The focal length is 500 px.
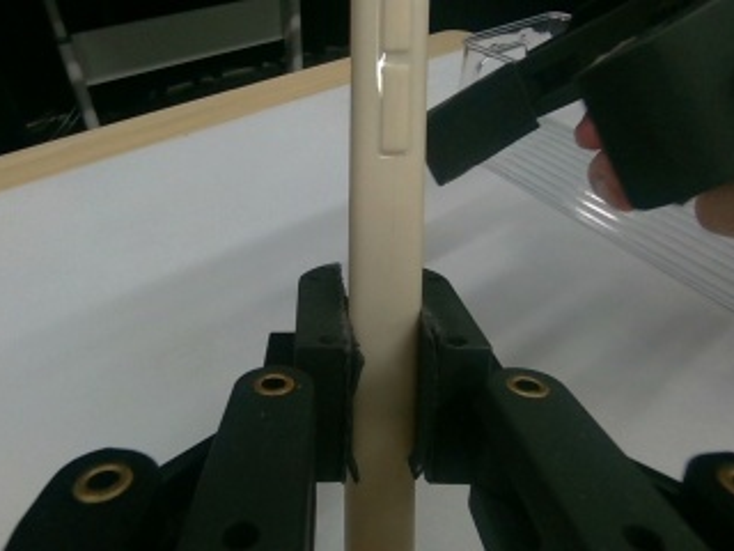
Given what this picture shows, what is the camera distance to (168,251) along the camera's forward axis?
277mm

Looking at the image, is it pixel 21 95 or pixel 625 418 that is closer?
pixel 625 418

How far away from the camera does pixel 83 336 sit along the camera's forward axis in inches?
9.07

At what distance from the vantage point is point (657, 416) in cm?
21.9

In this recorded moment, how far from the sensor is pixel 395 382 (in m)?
0.088

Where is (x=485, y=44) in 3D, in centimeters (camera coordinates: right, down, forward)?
(7.7, -15.2, 33.6)

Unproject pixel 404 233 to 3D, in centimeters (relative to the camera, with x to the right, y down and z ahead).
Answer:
(0.6, -0.7, 8.6)

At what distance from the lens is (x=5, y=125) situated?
3.609 feet

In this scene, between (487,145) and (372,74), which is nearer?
(372,74)

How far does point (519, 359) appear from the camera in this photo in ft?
0.777

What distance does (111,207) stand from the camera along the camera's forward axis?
303 mm

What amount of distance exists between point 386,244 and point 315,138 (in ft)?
1.007

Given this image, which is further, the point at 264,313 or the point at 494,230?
the point at 494,230

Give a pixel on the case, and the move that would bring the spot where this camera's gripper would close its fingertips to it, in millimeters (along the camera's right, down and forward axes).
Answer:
(388, 173), offset (4, -25, -30)

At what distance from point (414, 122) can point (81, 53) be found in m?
1.573

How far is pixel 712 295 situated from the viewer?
0.896ft

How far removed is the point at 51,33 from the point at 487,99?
1.518 m

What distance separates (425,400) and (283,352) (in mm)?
27
